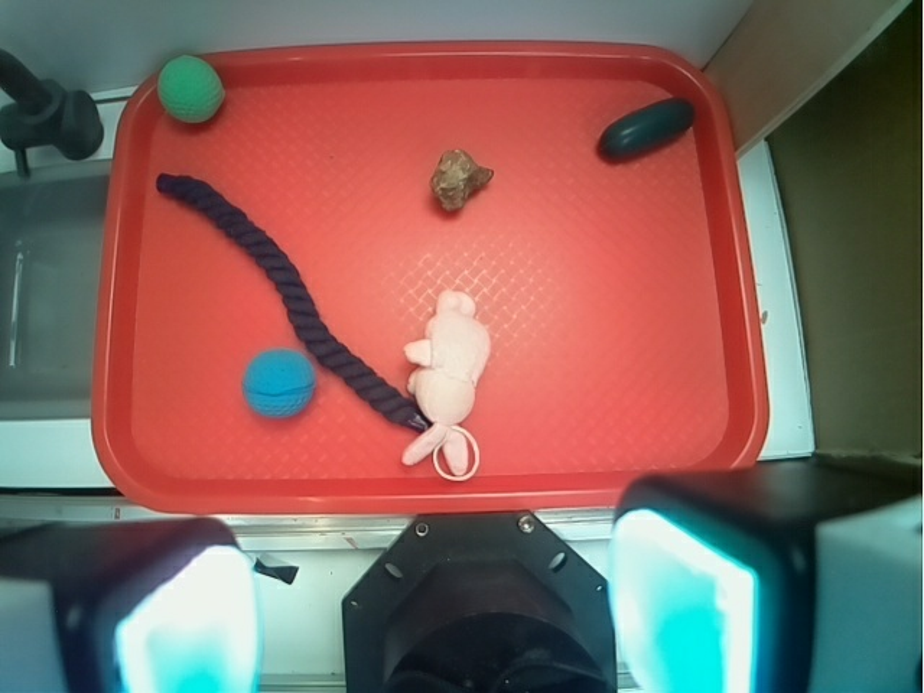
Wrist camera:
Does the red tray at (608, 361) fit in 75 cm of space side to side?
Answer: yes
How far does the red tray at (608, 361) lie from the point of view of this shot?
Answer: ~30 cm
